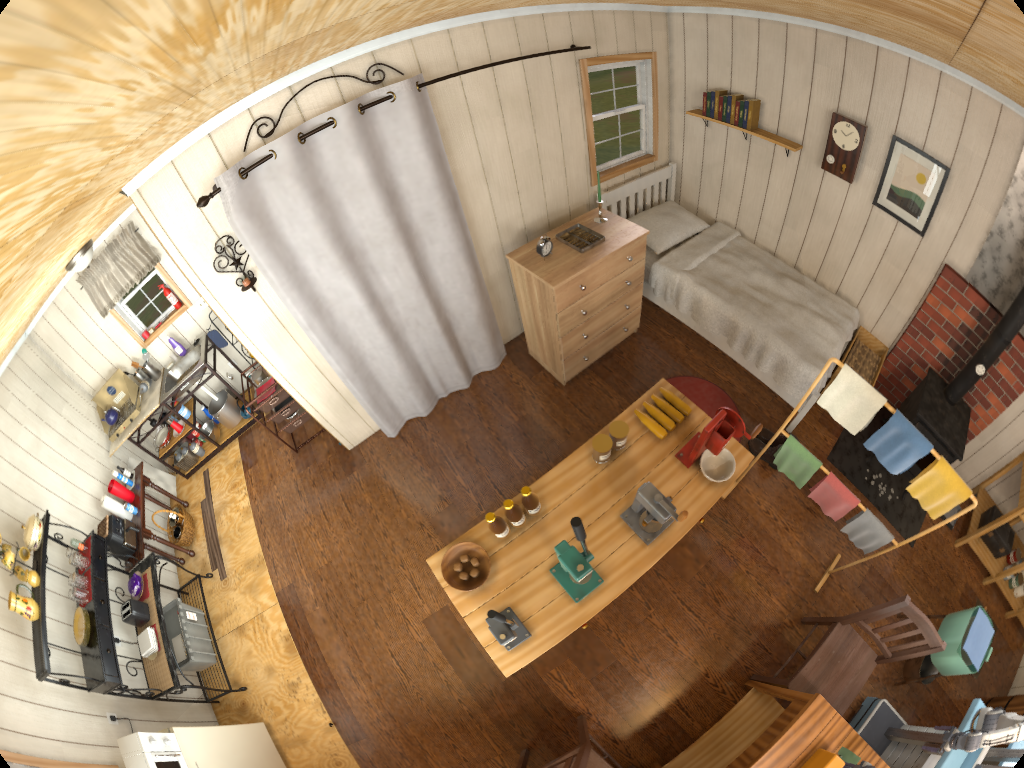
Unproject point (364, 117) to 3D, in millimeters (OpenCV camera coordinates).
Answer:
(-656, -1184, 1315)

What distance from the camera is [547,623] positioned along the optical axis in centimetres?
115.7

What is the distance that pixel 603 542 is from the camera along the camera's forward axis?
4.257 feet

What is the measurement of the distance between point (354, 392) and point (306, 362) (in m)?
0.361

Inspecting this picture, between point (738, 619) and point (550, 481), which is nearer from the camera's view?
point (550, 481)

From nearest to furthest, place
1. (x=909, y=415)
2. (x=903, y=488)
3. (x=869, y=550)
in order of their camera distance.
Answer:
1. (x=869, y=550)
2. (x=909, y=415)
3. (x=903, y=488)

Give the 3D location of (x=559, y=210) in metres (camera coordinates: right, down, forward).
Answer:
(0.337, -1.231, 2.498)

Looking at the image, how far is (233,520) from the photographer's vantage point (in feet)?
8.200

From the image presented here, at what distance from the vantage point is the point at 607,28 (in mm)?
1643

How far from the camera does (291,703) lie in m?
1.599

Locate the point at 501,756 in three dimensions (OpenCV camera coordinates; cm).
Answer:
(-5.7, 203.1, 136.7)

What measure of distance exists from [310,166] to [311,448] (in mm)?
2228

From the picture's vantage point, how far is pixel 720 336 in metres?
2.331

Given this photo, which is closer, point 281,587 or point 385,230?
point 385,230

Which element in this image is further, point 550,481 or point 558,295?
point 558,295

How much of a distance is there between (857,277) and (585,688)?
3209 millimetres

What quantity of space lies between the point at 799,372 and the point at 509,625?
209.5cm

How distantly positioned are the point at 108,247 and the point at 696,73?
4774mm

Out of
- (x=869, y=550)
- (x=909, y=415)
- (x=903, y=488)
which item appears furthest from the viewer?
(x=903, y=488)

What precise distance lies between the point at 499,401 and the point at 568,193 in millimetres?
1581

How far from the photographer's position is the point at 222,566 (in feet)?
7.369

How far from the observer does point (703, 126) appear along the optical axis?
2.258 m

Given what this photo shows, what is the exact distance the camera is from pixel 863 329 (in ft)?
6.482
